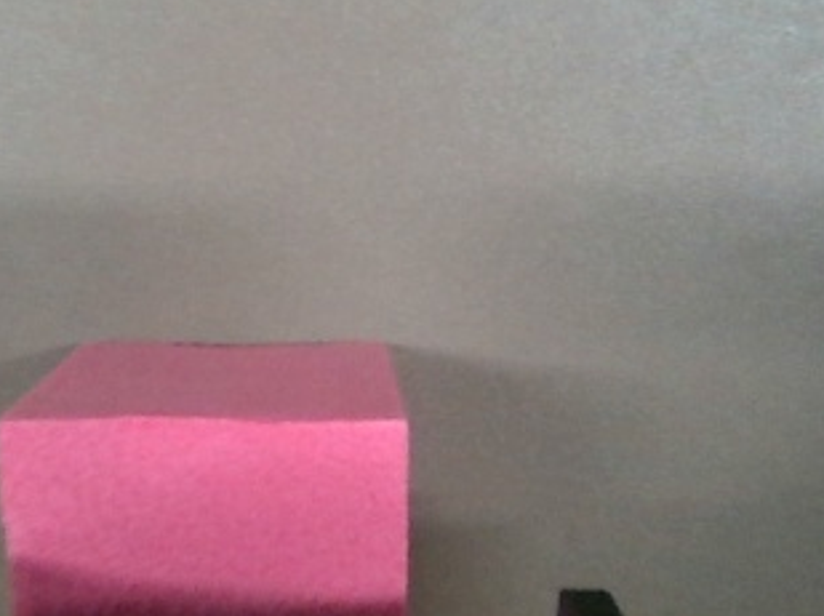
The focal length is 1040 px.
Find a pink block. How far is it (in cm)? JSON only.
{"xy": [201, 500], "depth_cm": 14.7}
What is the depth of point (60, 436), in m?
0.146
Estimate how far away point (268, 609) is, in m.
0.149
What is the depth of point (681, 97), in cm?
19.9
